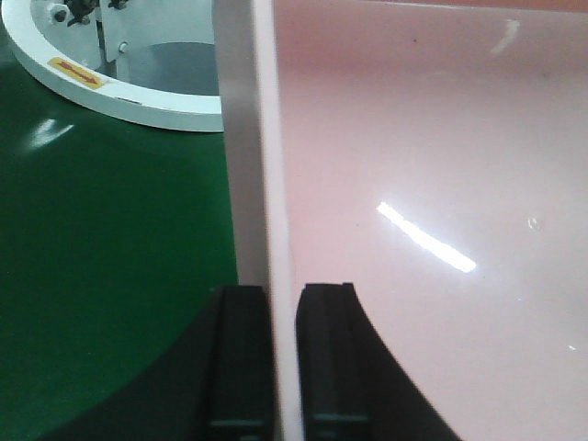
closer to camera (the point at (201, 350) vs the point at (493, 30)): the point at (201, 350)
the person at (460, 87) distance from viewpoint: no person in view
depth at the green conveyor belt at (111, 231): 48.0 cm
distance camera to the point at (28, 74): 63.2 cm
